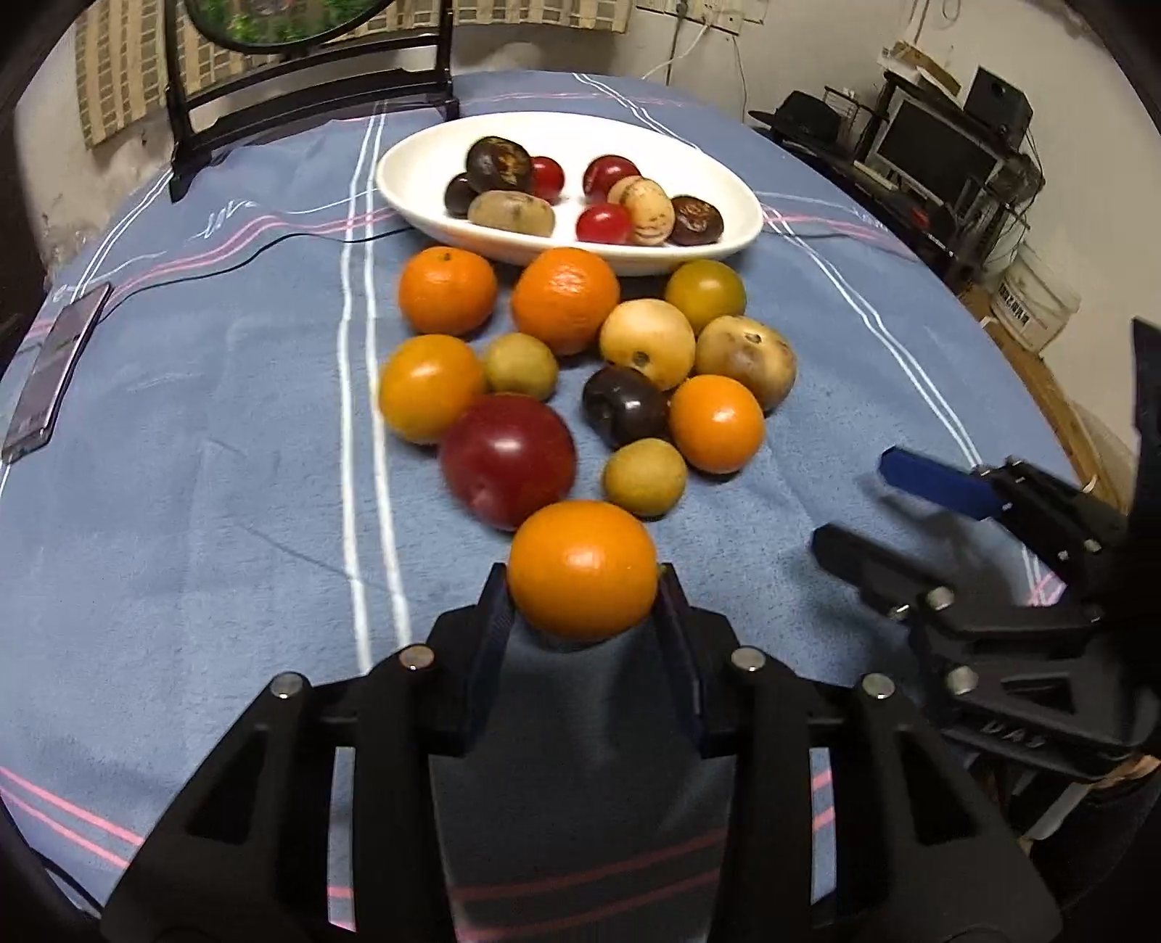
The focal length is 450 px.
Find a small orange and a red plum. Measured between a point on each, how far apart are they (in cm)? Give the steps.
Small orange: at (583, 570), depth ≈ 9.9 cm
Red plum: at (509, 461), depth ≈ 11.8 cm
Difference across the image ≈ 3.1 cm
Depth difference = 11.8 − 9.9 = 1.9 cm
Straight-line distance = √(difference across the image² + depth difference²) = √(3.1² + 1.9²) = 3.6 cm
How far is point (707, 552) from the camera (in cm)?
14.6
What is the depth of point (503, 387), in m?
0.16
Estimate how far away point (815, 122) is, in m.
0.85
